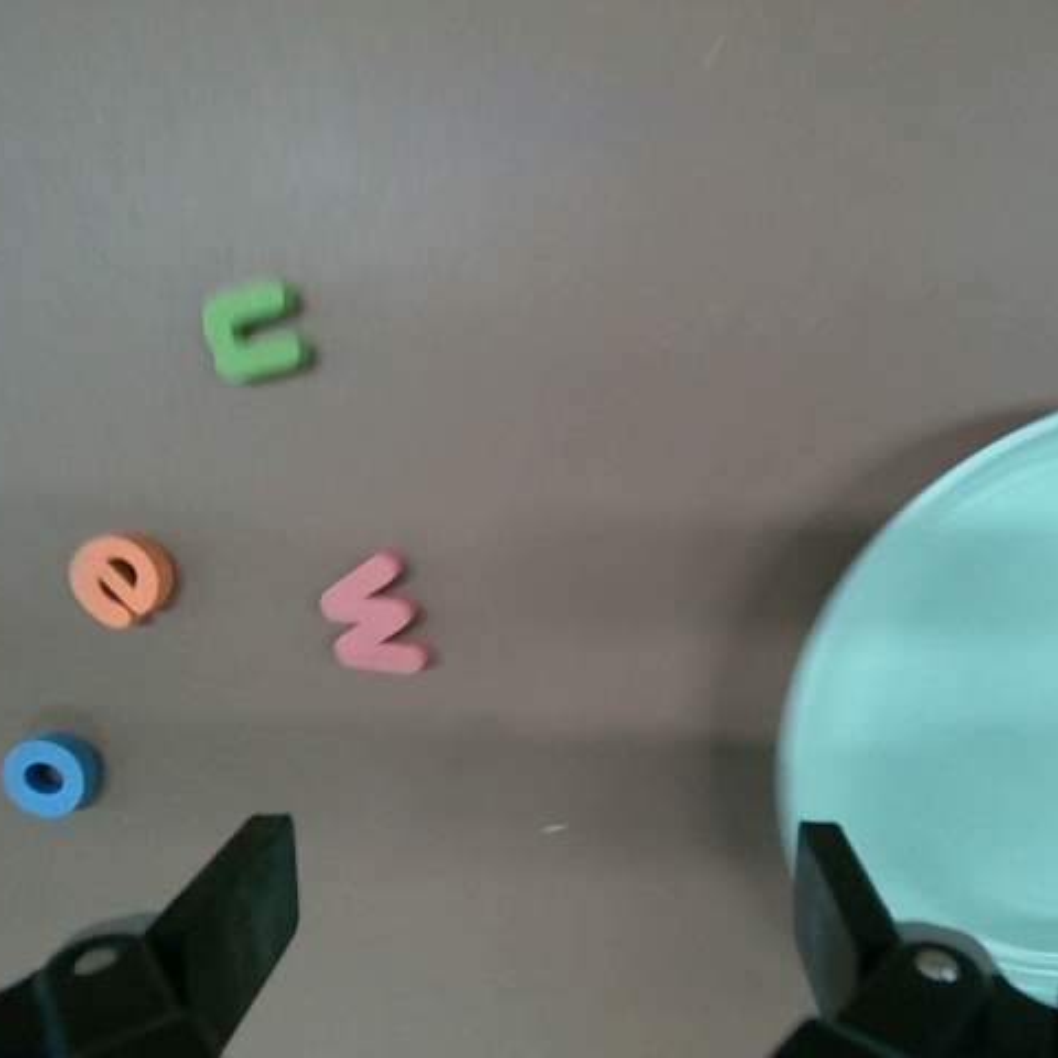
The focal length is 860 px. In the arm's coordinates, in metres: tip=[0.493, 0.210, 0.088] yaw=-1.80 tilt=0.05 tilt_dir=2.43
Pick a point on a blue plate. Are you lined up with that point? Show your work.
Blue plate: pixel (1048, 710)
Spot straight below the gripper: (577, 683)
Offset right in the picture ≈ 0.137 m
Offset up in the picture ≈ -0.008 m
Picture right, in the arm's axes = (cos(yaw), sin(yaw)) = (cos(-1.80), sin(-1.80)) = (-0.227, -0.974)
Picture up, in the arm's axes = (-sin(yaw), cos(yaw)) = (0.974, -0.227)
Move = offset right × picture right + offset up × picture up = 0.137 × (-0.227, -0.974) + (-0.008) × (0.974, -0.227) = (-0.039, -0.132) m
Target = tip + move = (0.493, 0.210) + (-0.039, -0.132) = (0.454, 0.078) m
Distance to move = √((-0.039)² + (-0.132)²) = 0.138 m
Lined up (within 0.02 m)? 0.138 ≥ 0.02, so no
